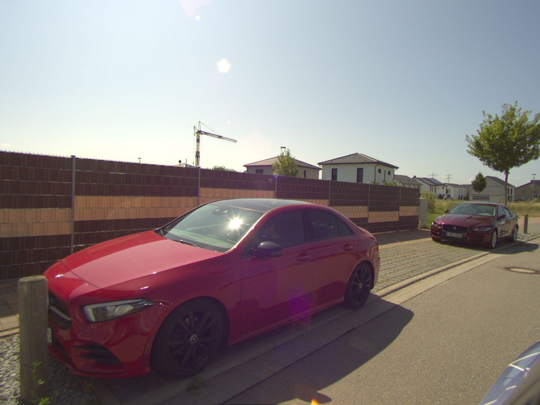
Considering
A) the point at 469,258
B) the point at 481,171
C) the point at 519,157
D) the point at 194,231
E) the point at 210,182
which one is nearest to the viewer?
the point at 194,231

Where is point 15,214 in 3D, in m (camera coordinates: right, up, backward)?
(-3.75, -0.18, -4.72)

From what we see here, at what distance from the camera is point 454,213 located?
39.2ft

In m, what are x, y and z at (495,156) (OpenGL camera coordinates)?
(10.34, 2.03, -16.00)

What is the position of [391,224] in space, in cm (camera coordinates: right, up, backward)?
(489, -85, -1390)

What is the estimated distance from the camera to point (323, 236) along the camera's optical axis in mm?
4805

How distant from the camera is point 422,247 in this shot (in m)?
10.2

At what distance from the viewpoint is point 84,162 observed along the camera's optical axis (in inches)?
212

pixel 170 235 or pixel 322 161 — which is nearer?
pixel 170 235

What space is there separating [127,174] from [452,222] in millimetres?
10126

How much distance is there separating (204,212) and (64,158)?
2.68 m

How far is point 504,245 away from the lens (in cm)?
1152

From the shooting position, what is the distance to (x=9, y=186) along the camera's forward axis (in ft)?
15.2

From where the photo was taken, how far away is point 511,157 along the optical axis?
15.3m

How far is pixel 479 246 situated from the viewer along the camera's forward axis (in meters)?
10.9

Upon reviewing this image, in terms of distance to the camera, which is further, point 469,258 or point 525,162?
point 525,162

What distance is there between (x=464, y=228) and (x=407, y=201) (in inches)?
155

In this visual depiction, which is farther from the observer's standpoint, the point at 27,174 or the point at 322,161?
the point at 322,161

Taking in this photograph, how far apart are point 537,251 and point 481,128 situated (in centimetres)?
804

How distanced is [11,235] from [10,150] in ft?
3.89

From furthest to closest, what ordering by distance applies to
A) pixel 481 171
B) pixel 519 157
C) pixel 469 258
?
1. pixel 481 171
2. pixel 519 157
3. pixel 469 258

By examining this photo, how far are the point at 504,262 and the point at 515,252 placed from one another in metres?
2.36

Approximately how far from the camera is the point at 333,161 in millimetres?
55564
